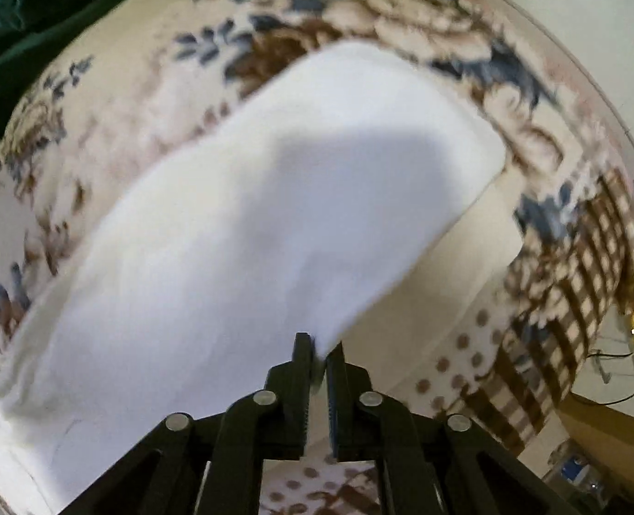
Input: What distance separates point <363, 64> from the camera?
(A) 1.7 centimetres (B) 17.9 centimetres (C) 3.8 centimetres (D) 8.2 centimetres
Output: B
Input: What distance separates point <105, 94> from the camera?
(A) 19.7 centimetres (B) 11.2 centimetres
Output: A
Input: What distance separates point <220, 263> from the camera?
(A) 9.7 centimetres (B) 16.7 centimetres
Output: B
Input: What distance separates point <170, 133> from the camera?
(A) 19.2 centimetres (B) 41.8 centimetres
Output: A
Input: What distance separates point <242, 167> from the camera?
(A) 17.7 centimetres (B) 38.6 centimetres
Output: A
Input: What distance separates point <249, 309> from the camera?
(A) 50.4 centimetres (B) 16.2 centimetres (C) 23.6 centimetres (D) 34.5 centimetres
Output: B
